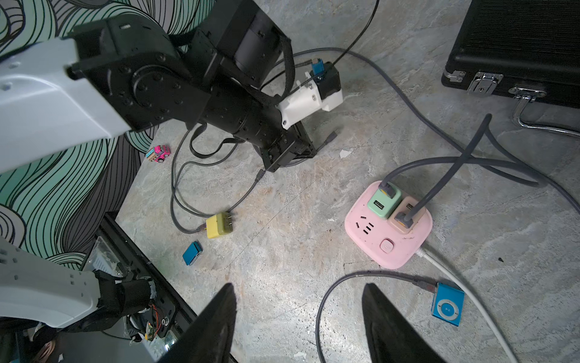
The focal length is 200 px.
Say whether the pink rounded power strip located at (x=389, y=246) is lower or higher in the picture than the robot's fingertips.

Higher.

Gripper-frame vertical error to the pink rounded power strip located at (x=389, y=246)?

Down by 0.111 meters.

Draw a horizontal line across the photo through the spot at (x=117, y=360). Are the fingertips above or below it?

Above.

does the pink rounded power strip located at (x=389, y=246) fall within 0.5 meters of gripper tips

Yep.

